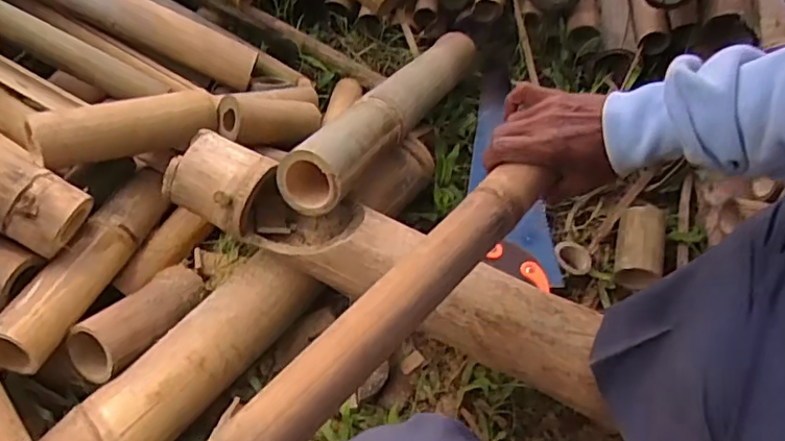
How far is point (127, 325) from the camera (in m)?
0.616
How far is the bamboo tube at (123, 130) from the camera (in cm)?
69.7
